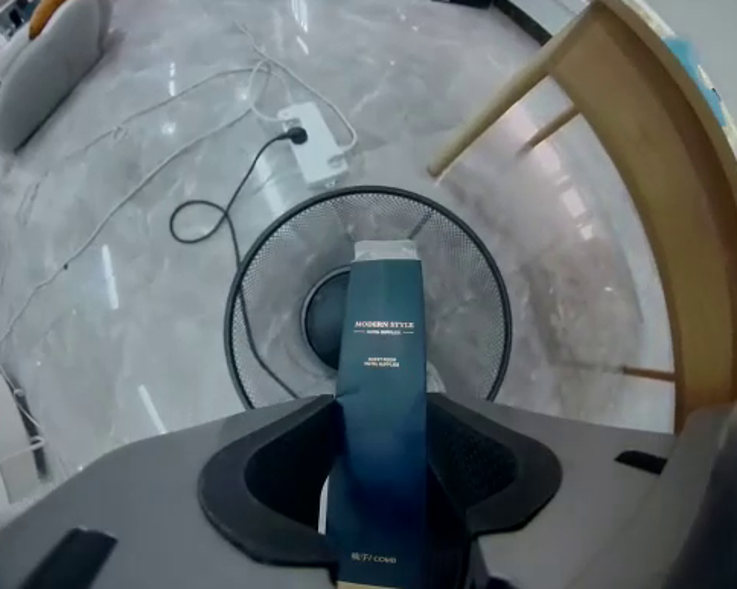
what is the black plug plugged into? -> the black plug is in the white power strip on the floor.
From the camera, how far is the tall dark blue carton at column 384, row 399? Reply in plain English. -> Seen from the camera, the tall dark blue carton at column 384, row 399 lies at a depth of 9.9 cm.
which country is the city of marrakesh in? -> marrakesh is in morocco.
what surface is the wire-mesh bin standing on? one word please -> floor
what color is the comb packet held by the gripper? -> the comb packet is dark blue.
